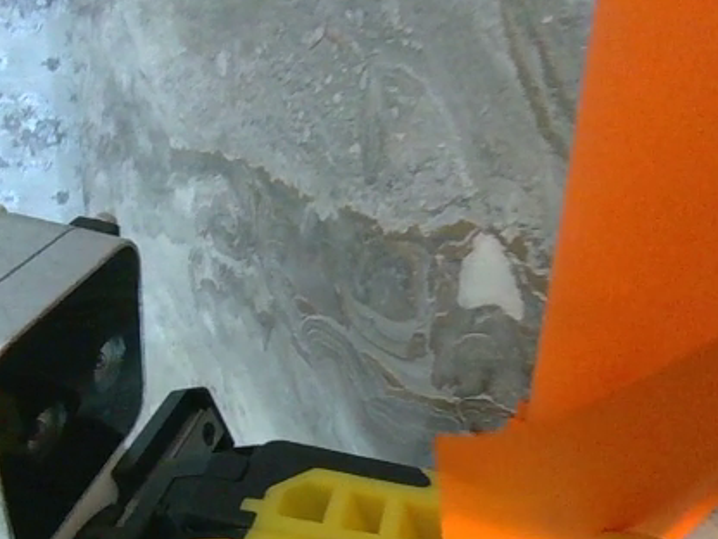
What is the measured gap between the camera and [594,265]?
0.360 ft

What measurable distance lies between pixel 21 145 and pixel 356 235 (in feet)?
1.709

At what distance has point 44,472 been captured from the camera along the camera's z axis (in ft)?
0.344

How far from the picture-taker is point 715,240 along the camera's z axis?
9.1 centimetres

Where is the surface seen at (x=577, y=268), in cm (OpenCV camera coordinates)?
(3.7, 0.0, 11.3)

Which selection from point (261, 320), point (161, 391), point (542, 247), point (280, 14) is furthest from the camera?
point (161, 391)

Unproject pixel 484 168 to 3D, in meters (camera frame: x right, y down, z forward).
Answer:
(0.027, -0.022, 0.146)

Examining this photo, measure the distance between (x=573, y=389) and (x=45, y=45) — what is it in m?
0.636

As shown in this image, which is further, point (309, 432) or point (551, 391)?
point (309, 432)

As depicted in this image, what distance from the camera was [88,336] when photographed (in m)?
0.110

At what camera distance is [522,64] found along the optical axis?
13.5 centimetres

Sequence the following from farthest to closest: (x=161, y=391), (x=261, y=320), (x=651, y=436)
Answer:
(x=161, y=391)
(x=261, y=320)
(x=651, y=436)

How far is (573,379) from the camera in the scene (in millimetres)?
108

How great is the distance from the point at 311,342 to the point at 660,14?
156 millimetres

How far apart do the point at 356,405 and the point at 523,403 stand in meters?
0.075

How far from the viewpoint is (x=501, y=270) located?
0.144 m

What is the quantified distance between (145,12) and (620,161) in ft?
1.101

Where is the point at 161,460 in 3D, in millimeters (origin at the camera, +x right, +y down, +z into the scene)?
(-48, 47, 166)

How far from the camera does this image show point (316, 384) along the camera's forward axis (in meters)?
0.226

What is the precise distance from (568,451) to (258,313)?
17.9 centimetres

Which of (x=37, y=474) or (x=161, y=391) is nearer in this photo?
(x=37, y=474)

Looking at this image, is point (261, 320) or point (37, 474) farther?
point (261, 320)

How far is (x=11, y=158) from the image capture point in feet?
2.007
